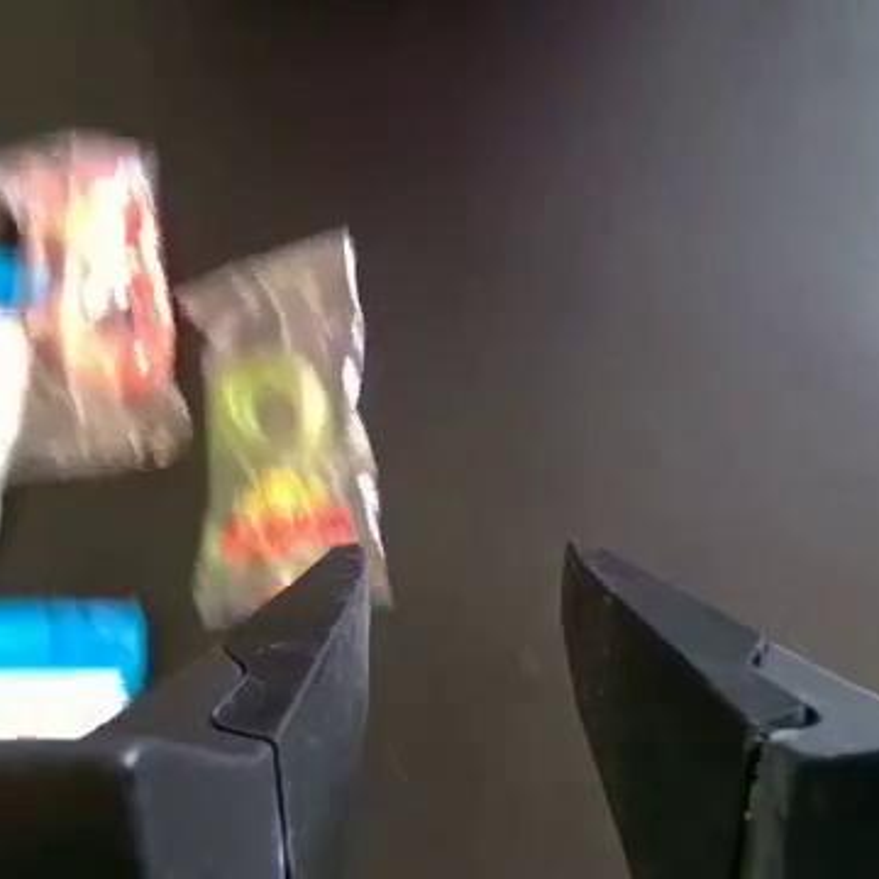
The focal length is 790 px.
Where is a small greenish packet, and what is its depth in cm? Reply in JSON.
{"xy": [272, 440], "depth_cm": 15.8}
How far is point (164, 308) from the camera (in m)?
0.16
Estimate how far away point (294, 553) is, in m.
0.15
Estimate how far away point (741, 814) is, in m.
0.06
